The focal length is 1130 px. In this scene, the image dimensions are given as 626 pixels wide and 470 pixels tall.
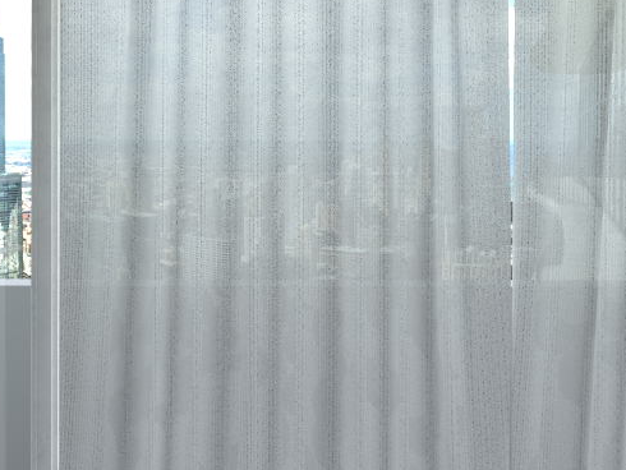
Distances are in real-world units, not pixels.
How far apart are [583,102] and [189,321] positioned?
111 centimetres

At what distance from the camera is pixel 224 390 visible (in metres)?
2.74

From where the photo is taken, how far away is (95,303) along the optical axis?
2.76m

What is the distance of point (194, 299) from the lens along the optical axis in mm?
2800

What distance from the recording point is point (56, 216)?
285 centimetres

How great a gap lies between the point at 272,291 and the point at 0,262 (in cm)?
72

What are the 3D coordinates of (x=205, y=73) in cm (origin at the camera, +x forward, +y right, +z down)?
(278, -27, -40)

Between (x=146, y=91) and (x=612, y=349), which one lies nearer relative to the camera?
(x=146, y=91)

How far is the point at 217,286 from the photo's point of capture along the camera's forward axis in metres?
2.74

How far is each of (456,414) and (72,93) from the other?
1238mm

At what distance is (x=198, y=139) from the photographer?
110 inches

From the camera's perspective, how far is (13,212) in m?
2.87

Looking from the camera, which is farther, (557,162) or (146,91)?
(557,162)

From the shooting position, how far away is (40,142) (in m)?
2.83

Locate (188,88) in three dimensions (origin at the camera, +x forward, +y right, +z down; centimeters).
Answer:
(274, -30, -36)

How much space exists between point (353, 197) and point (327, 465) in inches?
26.0

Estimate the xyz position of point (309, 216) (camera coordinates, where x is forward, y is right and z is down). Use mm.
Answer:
(2801, -9, -46)

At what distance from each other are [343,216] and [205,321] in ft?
1.41

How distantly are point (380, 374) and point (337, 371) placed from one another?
112mm

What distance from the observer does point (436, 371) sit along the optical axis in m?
2.78
